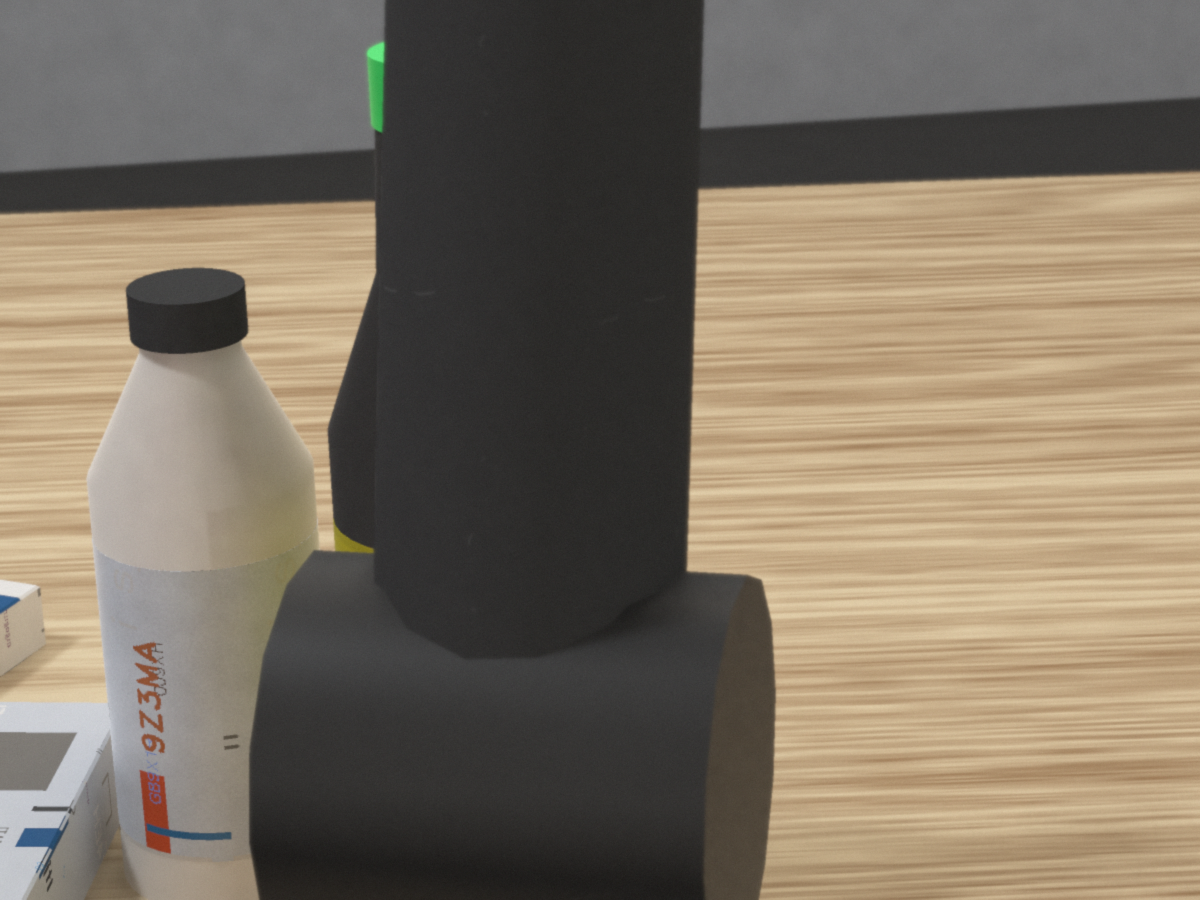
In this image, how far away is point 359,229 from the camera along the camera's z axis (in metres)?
1.401

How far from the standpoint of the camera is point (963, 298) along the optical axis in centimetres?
128.4

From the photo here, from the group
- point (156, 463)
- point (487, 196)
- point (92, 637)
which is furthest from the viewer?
point (92, 637)

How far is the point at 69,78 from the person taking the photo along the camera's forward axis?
4135mm

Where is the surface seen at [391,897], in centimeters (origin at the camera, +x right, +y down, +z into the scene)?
(-3.2, 6.8, 47.8)

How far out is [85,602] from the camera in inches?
40.25

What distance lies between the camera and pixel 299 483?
2.638ft

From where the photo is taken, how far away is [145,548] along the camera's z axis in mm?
794

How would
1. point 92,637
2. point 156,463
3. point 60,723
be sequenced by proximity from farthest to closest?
1. point 92,637
2. point 60,723
3. point 156,463

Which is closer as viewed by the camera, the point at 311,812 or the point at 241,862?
the point at 311,812

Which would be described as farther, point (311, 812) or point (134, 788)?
point (134, 788)

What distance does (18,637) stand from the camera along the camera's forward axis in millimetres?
976

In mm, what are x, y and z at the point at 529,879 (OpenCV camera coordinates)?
(-10, 64, 470)

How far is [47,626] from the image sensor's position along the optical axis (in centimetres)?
100.5

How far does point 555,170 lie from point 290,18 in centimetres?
373.5

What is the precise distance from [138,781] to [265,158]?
3.415 m

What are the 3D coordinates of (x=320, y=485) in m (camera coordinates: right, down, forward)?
(-0.098, 0.013, 1.112)

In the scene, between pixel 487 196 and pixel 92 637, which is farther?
pixel 92 637

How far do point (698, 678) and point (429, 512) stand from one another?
0.048 m

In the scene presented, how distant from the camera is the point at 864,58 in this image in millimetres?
4257

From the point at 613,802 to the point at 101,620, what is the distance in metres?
0.379

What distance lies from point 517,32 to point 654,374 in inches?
2.19

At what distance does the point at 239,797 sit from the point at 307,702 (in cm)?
34.9
